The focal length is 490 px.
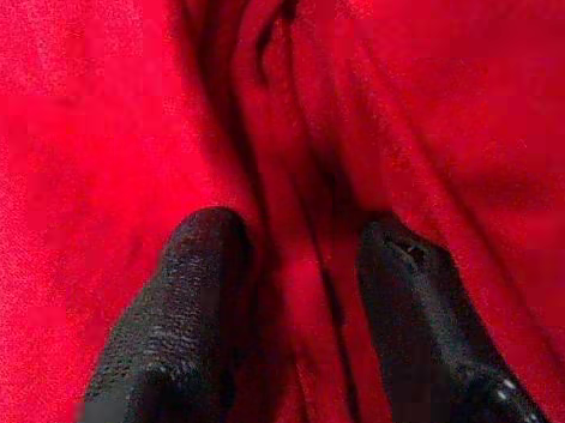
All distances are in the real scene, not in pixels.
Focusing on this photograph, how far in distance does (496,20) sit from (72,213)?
0.100 metres

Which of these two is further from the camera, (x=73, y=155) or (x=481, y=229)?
(x=73, y=155)

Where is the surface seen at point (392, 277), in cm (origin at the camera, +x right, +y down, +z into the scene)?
(1.8, 1.1, 7.8)

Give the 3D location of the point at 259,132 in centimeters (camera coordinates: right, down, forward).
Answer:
(-0.5, -1.7, 10.3)

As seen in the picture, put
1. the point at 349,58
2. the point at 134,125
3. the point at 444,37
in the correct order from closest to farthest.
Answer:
the point at 444,37
the point at 349,58
the point at 134,125

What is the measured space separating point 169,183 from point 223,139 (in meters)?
0.017

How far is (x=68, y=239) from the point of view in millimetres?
113

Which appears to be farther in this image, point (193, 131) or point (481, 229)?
point (193, 131)

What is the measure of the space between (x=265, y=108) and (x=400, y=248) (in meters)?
0.042

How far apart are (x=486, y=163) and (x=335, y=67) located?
38 mm

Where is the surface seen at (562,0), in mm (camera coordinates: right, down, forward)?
(31, -24, 54)

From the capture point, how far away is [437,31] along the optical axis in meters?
0.061

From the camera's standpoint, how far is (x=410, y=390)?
73 mm

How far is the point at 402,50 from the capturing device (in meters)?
0.065

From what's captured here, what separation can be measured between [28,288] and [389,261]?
0.079 metres

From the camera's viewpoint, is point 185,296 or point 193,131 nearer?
point 185,296

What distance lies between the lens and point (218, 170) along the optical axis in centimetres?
10.1

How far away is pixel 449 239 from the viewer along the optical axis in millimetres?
71

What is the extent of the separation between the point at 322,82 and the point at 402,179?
0.026 m

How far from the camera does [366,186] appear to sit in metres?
0.094

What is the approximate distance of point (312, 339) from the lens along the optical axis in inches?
3.98

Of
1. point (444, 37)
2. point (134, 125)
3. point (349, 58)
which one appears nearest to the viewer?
point (444, 37)

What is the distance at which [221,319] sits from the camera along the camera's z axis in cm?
6.9
